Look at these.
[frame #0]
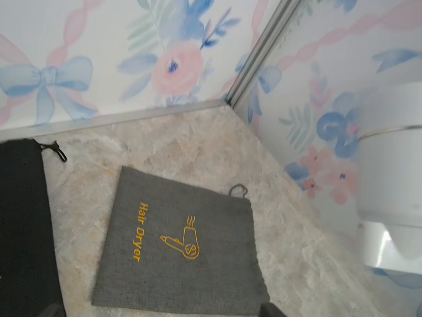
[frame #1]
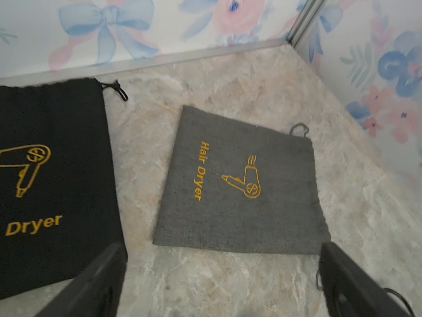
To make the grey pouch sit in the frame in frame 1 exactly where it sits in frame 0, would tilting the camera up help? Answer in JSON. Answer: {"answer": "yes"}
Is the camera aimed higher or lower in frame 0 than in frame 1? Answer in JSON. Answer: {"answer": "higher"}
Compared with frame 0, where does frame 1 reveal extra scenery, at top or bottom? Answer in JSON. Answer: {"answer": "bottom"}
